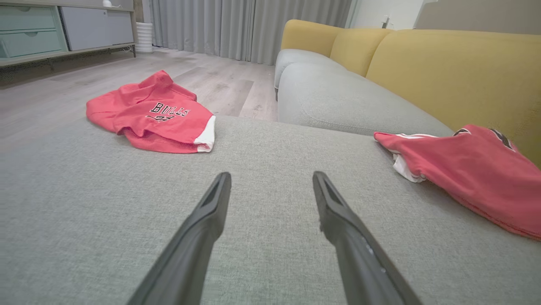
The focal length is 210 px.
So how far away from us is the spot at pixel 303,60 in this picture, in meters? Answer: Approximately 1.592 meters
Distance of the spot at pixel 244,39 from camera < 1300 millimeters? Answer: No
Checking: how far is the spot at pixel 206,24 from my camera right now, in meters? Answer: Approximately 3.157 meters
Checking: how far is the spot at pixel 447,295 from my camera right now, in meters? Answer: Approximately 0.155 meters
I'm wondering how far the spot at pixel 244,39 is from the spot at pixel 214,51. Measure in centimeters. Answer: Approximately 52.4 centimeters
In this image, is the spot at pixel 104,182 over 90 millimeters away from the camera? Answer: Yes
